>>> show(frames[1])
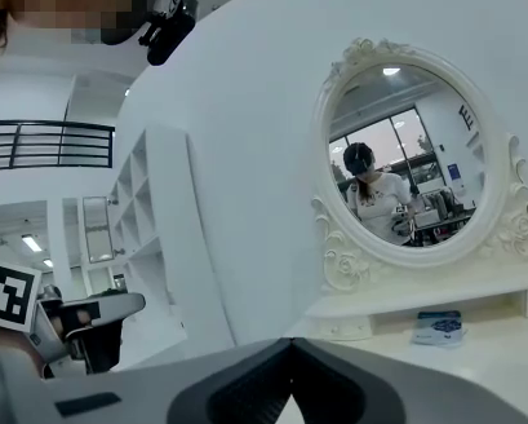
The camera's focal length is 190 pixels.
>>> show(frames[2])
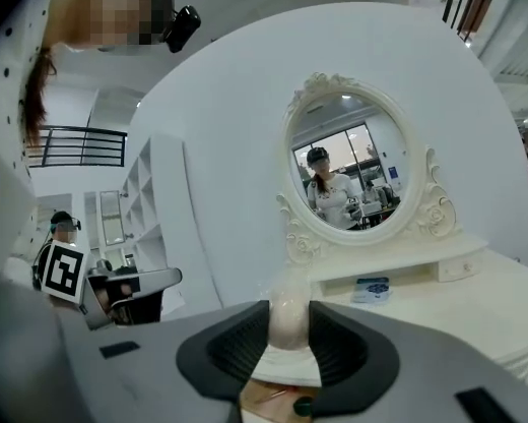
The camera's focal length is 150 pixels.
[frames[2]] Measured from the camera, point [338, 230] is 52.5 cm away.
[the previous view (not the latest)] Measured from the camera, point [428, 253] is 39.4 cm away.
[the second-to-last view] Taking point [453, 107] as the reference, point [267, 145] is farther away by 40.6 cm.
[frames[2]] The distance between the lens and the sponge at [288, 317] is 9.3 cm.
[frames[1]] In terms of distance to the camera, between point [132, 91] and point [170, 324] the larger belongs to point [132, 91].
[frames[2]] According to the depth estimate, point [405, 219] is 38.4 cm from the camera.
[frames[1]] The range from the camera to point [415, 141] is 45.7 cm.
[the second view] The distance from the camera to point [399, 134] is 40.4 cm.
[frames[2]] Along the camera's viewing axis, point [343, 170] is 53.9 cm out.
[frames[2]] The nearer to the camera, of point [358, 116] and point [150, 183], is point [358, 116].
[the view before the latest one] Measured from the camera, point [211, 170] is 102.4 cm away.
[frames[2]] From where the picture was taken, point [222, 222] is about 90.4 cm away.
